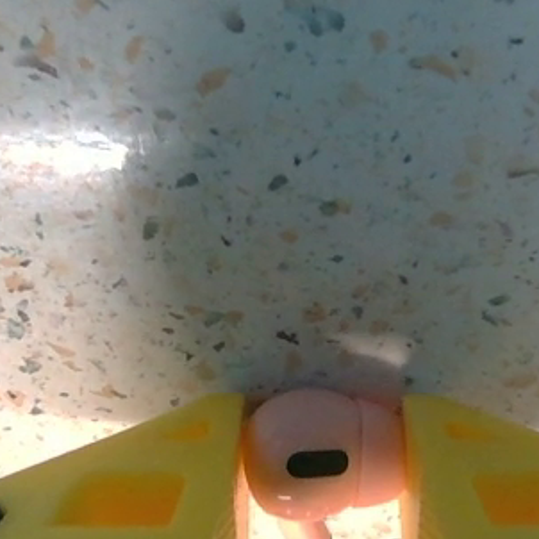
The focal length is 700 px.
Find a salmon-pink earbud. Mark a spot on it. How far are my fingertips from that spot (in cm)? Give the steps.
Where the fingertips would meet: pixel (325, 430), depth ≈ 9.3 cm
Salmon-pink earbud: pixel (322, 450), depth ≈ 8.4 cm
Ahead = object depth - fingertip depth = 8.4 - 9.3 = -0.9 cm
Right of the fingertips ≈ -0.1 cm
Down from the fingertips ≈ -0.1 cm
Straight-line distance = √(ahead² + right² + down²) = √((-0.9)² + (-0.1)² + (-0.1)²) = 0.9 cm
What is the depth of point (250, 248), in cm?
8.1
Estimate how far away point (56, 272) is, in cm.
8.4
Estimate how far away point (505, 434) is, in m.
0.08
